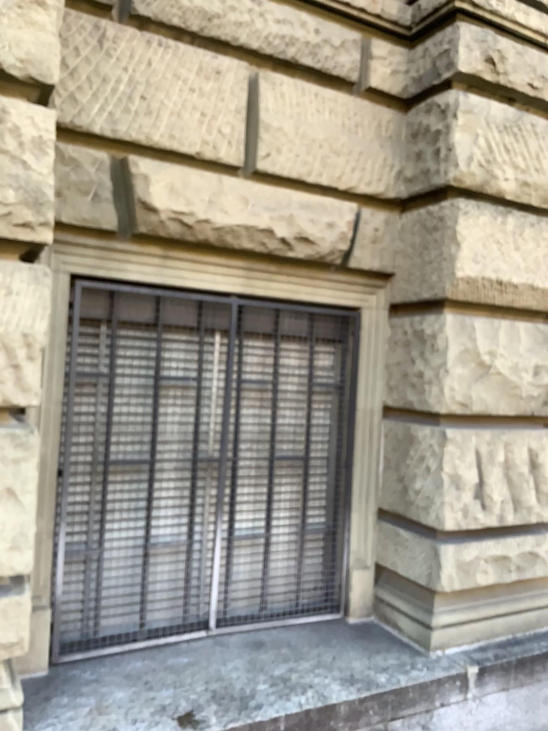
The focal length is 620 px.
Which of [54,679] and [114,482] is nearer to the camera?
[54,679]

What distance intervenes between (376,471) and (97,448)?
4.47 ft

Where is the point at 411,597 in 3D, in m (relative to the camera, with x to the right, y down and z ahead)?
(0.63, 1.10, 2.82)

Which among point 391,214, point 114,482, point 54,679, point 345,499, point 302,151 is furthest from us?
point 345,499

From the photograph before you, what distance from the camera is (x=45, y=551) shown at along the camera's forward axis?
7.83 feet

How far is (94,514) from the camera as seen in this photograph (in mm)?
2580

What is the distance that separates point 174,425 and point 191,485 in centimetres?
30

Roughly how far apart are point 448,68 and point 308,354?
1492 millimetres

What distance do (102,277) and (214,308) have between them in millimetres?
543

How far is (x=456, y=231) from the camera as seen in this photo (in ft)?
8.91

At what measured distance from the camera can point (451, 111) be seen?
2.83 metres

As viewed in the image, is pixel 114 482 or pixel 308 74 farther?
pixel 308 74

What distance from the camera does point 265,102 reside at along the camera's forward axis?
2.71 meters

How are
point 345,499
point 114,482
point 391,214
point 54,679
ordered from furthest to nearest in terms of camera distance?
point 345,499
point 391,214
point 114,482
point 54,679

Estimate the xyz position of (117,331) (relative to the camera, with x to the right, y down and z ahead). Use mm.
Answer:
(-665, -112, 2627)

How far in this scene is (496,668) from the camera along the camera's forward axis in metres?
2.72

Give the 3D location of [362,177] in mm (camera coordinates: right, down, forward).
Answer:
(430, -867, 2961)

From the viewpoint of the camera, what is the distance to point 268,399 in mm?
3016

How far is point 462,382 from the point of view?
277 centimetres

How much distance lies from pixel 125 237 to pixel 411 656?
6.97 feet

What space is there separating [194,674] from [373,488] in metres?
1.21

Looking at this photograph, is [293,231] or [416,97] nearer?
[293,231]

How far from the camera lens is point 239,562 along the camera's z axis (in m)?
2.97
